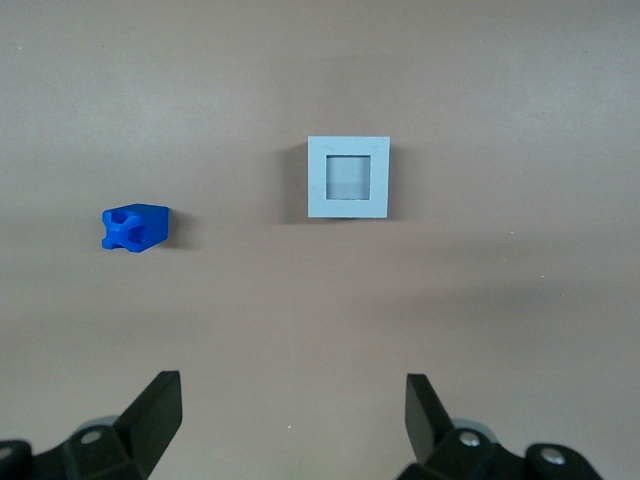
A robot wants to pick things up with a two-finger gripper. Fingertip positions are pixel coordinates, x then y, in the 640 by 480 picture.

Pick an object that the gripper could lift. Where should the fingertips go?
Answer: [[130, 203], [130, 253]]

